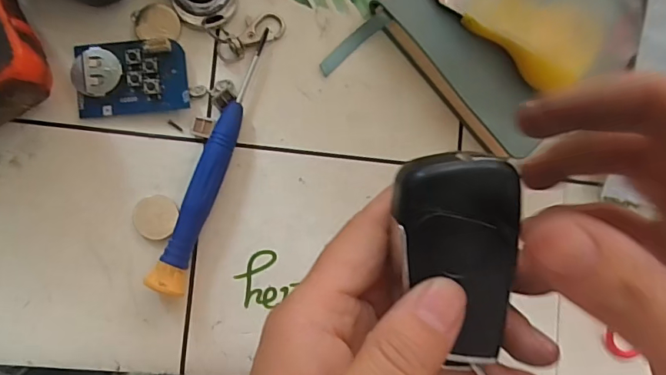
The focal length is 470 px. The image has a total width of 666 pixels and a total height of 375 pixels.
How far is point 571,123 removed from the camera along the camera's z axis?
133 mm

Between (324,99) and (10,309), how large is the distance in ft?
0.544

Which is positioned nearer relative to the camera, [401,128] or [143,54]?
[143,54]

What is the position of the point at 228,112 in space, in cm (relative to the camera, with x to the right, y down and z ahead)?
(-4.7, -3.3, 20.5)

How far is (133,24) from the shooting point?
207 mm

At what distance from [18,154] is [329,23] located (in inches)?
5.98

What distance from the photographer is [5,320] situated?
0.612ft

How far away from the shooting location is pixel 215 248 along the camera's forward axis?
206mm

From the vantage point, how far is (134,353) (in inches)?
7.70

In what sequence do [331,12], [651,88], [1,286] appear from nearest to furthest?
[651,88]
[1,286]
[331,12]

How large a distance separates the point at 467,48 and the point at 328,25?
0.065 metres

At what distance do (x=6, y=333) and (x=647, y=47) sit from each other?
309mm

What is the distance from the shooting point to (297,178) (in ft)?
0.707

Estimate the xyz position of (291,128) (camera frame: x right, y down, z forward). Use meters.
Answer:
(-0.020, -0.028, 0.218)

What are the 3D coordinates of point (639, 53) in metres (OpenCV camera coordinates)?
(0.138, -0.060, 0.222)

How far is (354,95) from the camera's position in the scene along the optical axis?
8.79 inches

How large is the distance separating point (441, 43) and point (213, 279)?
14.8 centimetres

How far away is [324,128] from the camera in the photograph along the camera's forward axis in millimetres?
220

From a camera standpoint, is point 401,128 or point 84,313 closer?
point 84,313

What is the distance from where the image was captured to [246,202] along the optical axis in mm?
211

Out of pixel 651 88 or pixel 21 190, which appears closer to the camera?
pixel 651 88

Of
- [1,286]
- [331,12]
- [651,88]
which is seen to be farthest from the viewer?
[331,12]

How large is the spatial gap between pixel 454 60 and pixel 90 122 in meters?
0.165
